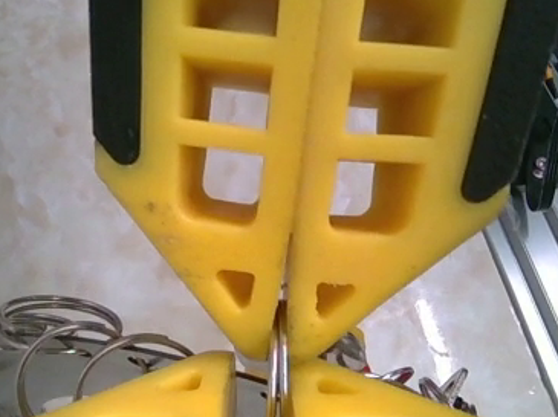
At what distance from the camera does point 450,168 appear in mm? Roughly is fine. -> 73 millimeters
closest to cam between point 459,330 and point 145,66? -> Point 145,66
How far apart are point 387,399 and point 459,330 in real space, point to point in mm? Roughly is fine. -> 278 millimeters
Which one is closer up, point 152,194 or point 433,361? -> Point 152,194
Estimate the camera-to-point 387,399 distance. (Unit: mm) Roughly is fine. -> 77 millimeters
